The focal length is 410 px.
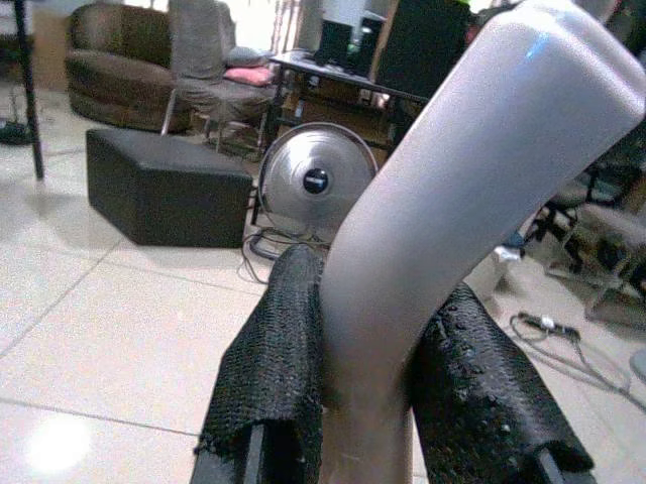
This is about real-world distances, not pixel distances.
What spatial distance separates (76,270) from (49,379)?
0.374 m

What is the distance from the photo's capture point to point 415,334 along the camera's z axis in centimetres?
6.9

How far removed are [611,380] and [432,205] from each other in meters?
1.548

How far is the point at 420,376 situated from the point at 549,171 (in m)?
0.038

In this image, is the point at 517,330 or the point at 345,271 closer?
the point at 345,271

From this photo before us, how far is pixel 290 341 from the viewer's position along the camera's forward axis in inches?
2.39

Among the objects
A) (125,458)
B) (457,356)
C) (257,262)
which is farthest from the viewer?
(257,262)

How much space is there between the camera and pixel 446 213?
0.202 ft

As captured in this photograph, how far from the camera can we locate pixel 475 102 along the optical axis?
0.060 meters

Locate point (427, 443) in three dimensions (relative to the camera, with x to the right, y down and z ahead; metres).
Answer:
(0.017, 0.033, 0.065)

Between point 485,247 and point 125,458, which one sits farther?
point 125,458

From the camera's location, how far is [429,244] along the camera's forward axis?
6.3 cm

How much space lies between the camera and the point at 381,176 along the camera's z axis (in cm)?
7.0

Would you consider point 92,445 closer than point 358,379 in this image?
No

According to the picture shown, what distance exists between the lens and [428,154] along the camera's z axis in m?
0.063

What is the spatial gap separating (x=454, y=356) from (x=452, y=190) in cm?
2.5

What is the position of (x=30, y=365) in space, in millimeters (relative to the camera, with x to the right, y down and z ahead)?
(-610, 264, 847)

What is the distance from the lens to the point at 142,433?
78.2cm

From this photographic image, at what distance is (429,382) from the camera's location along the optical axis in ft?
0.213

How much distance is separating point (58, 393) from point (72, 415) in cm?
6.4

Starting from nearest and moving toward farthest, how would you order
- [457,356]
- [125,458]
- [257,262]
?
[457,356]
[125,458]
[257,262]

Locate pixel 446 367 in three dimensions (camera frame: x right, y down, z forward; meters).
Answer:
(0.019, 0.019, 0.061)
